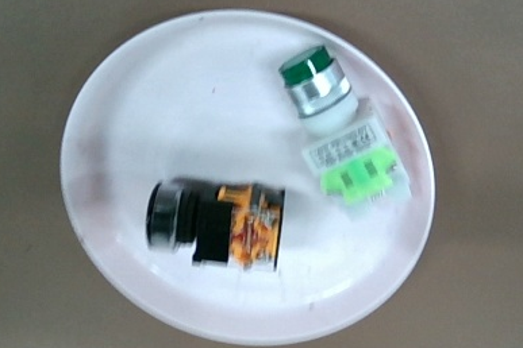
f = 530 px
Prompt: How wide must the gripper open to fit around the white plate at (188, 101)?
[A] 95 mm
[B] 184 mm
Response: [B] 184 mm

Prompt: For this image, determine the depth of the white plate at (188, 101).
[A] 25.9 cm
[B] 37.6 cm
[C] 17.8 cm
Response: [A] 25.9 cm

